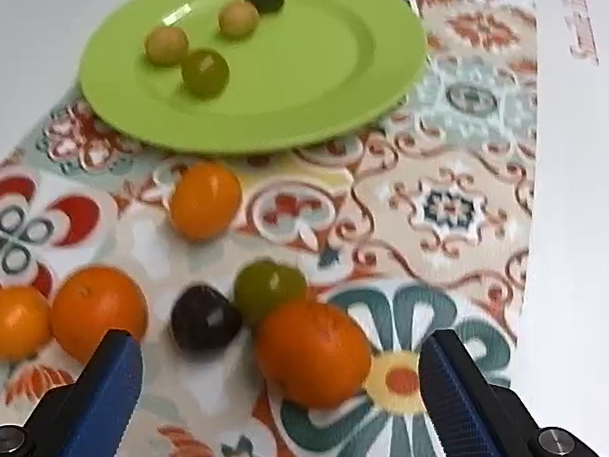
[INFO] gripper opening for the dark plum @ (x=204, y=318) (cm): 2.7
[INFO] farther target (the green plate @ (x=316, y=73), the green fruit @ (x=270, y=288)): green plate
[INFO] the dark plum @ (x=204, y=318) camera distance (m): 0.186
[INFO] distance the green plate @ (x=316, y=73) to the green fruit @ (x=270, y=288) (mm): 162
